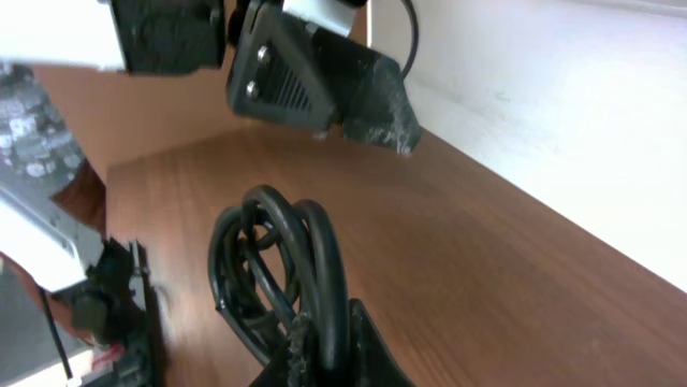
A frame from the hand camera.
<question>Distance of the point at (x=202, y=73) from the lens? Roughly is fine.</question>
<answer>0.90 meters</answer>
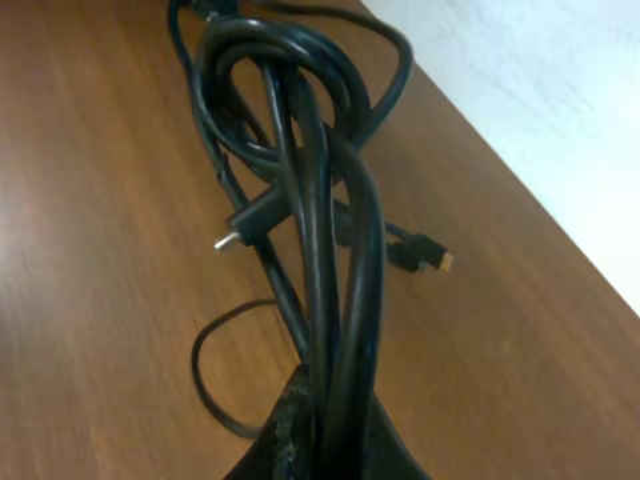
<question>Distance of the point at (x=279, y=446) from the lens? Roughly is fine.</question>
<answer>0.06 meters</answer>
